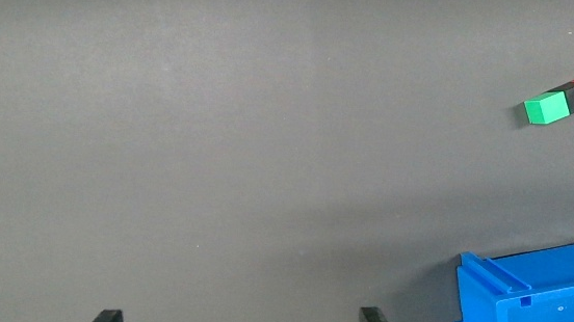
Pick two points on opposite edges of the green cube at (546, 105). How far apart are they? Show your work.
True size ≈ 4.0 cm
Opposite edges: (542, 94), (552, 122)
Size in the image = √((552 - 542)² + (122 - 94)²) = 30 px
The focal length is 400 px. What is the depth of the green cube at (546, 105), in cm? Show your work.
Depth = focal length × true size / size in the image = 400 × 4.0 / 30 = 53.3 cm
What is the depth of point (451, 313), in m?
0.634
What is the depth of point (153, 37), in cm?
56.2
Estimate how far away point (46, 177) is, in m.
0.589
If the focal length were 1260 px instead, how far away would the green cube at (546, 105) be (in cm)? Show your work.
Depth = focal length × true size / size in the image = 1260 × 4.0 / 30 = 168.0 cm
